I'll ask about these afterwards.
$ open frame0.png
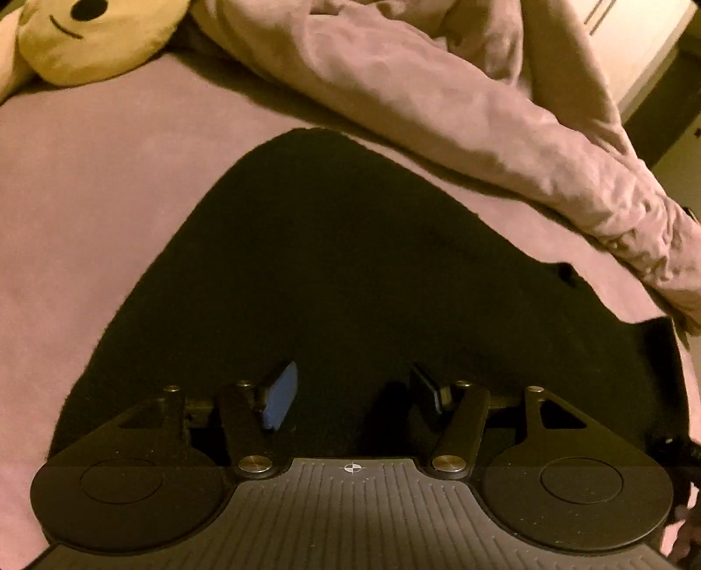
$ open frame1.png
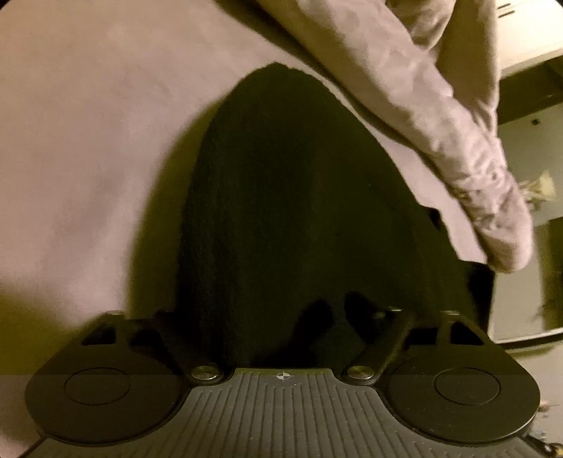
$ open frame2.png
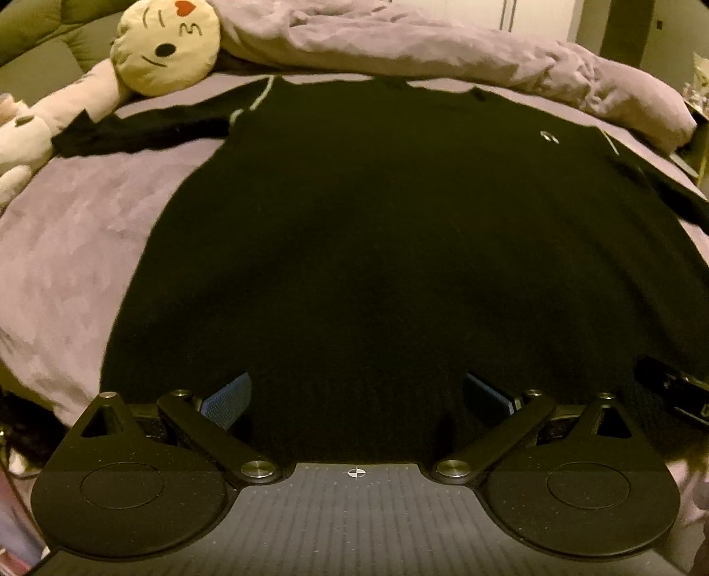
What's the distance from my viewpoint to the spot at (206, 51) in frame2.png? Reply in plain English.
Its depth is about 56.2cm.
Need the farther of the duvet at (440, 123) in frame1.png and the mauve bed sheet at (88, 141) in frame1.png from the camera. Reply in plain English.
The duvet is further away.
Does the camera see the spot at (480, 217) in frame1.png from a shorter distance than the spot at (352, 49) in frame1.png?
no
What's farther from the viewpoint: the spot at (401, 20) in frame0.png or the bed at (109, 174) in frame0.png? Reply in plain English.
That would be the spot at (401, 20) in frame0.png.
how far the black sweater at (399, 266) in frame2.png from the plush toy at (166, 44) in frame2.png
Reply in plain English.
Straight line: 73.8cm.
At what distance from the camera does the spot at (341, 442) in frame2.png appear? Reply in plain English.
Estimated at 15.9cm.
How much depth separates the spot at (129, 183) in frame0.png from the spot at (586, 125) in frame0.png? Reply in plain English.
My estimate is 25.0cm.
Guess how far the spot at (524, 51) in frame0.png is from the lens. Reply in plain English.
Maybe 42.3cm.
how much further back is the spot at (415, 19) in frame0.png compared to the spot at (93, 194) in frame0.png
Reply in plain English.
25.8cm.
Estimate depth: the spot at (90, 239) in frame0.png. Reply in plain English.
16.2cm or so.
